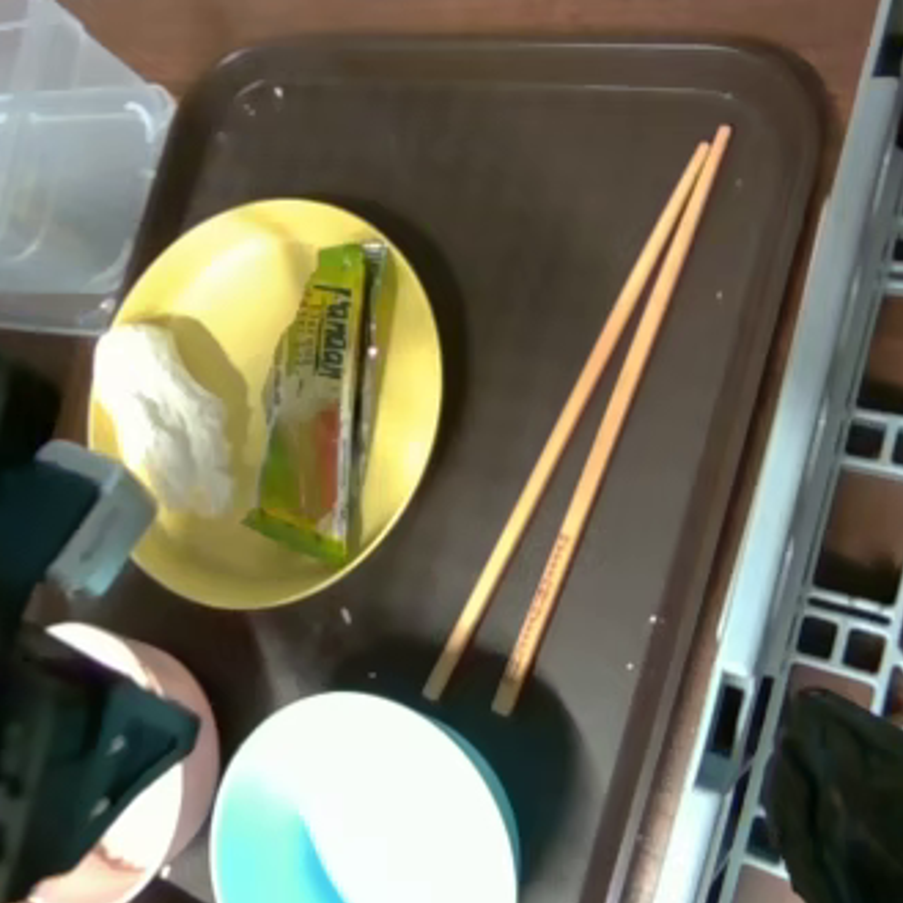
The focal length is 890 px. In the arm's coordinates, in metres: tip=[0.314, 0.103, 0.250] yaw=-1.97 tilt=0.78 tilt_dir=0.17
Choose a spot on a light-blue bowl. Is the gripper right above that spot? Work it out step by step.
Light-blue bowl: pixel (363, 841)
Where the gripper would land: (672, 679)
Offset right in the image ≈ -0.120 m
Offset up in the image ≈ -0.067 m
Image right, in the arm's axes = (cos(yaw), sin(yaw)) = (cos(-1.97), sin(-1.97)) = (-0.389, -0.921)
Image up, in the arm's axes = (-sin(yaw), cos(yaw)) = (0.921, -0.389)
Move = offset right × image right + offset up × image up = -0.120 × (-0.389, -0.921) + (-0.067) × (0.921, -0.389) = (-0.015, 0.137) m
New position = tip + move = (0.314, 0.103) + (-0.015, 0.137) = (0.299, 0.240) m
Distance to move = √((-0.015)² + 0.137²) = 0.138 m
Lined up (within 0.02 m)? 0.138 ≥ 0.02, so no
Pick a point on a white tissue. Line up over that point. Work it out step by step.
White tissue: pixel (168, 415)
Where the gripper would land: (672, 679)
Offset right in the image ≈ -0.209 m
Offset up in the image ≈ 0.112 m
Image right, in the arm's axes = (cos(yaw), sin(yaw)) = (cos(-1.97), sin(-1.97)) = (-0.389, -0.921)
Image up, in the arm's axes = (-sin(yaw), cos(yaw)) = (0.921, -0.389)
Move = offset right × image right + offset up × image up = -0.209 × (-0.389, -0.921) + 0.112 × (0.921, -0.389) = (0.184, 0.149) m
New position = tip + move = (0.314, 0.103) + (0.184, 0.149) = (0.498, 0.252) m
Distance to move = √(0.184² + 0.149²) = 0.237 m
Lined up already (within 0.02 m)? 0.237 ≥ 0.02, so no
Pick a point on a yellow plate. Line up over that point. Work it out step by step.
Yellow plate: pixel (218, 289)
Where the gripper would land: (672, 679)
Offset right in the image ≈ -0.198 m
Offset up in the image ≈ 0.179 m
Image right, in the arm's axes = (cos(yaw), sin(yaw)) = (cos(-1.97), sin(-1.97)) = (-0.389, -0.921)
Image up, in the arm's axes = (-sin(yaw), cos(yaw)) = (0.921, -0.389)
Move = offset right × image right + offset up × image up = -0.198 × (-0.389, -0.921) + 0.179 × (0.921, -0.389) = (0.242, 0.113) m
New position = tip + move = (0.314, 0.103) + (0.242, 0.113) = (0.556, 0.216) m
Distance to move = √(0.242² + 0.113²) = 0.267 m
Lined up already (within 0.02 m)? 0.267 ≥ 0.02, so no
